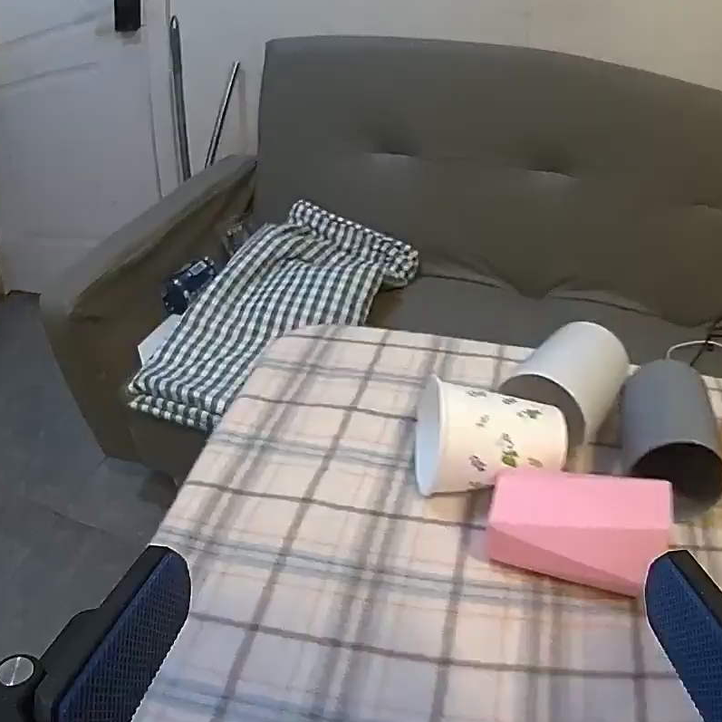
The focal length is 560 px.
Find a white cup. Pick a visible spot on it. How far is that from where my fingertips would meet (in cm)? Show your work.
Where the fingertips would meet: pixel (416, 540), depth ≈ 13.1 cm
White cup: pixel (474, 434), depth ≈ 31.4 cm
Forward = object depth - fingertip depth = 31.4 - 13.1 = 18.3 cm
Right of the fingertips ≈ 3.2 cm
Down from the fingertips ≈ -1.3 cm
Distance = √(forward² + right² + down²) = √(18.3² + 3.2² + (-1.3)²) = 18.6 cm
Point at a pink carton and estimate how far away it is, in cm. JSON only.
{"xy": [584, 528], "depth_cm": 26.8}
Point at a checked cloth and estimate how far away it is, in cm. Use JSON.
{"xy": [318, 266], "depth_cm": 90.0}
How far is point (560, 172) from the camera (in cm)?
91.3
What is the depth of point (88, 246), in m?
1.40
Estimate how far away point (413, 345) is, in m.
0.49
